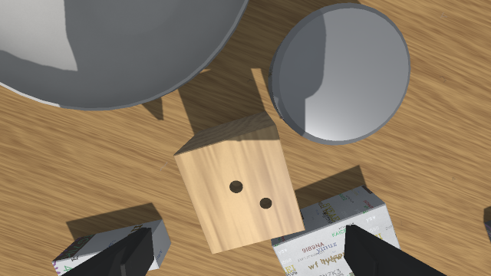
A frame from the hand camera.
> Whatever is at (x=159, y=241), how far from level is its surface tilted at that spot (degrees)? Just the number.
90
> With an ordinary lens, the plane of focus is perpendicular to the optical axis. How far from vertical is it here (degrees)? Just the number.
77
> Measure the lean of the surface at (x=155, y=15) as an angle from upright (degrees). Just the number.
90
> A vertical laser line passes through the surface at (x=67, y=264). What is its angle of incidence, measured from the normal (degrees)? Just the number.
1
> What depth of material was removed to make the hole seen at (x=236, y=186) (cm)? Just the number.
1
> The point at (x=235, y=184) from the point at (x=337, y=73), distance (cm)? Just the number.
9
